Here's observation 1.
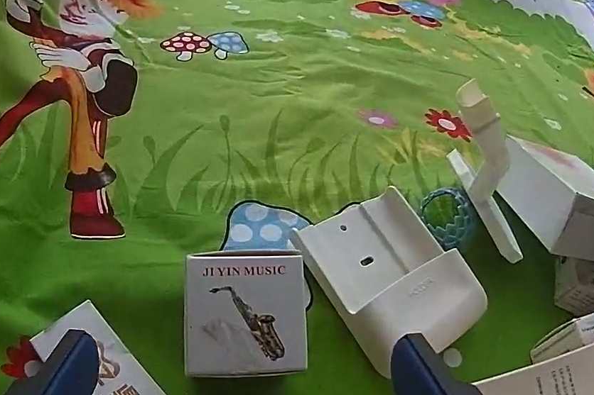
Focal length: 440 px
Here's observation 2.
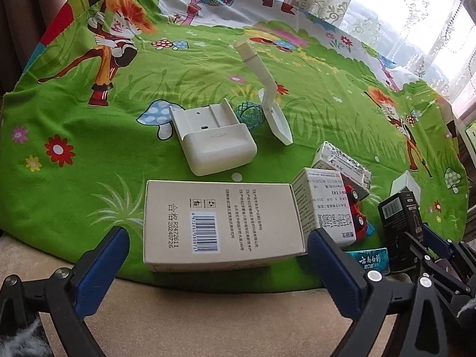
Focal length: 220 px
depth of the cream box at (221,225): 11.5 centimetres
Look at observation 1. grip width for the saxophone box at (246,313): 3.9 centimetres
